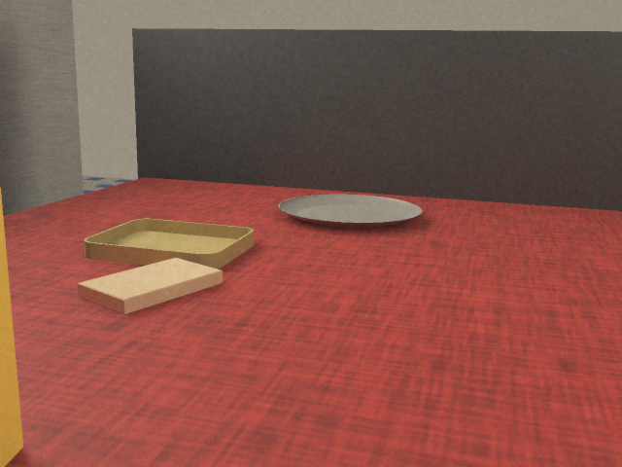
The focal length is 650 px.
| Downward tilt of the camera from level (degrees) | 14 |
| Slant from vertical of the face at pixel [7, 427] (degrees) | 0 |
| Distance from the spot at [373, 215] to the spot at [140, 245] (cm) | 31 |
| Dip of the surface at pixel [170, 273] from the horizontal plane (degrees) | 0 |
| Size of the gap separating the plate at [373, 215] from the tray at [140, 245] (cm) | 9 |
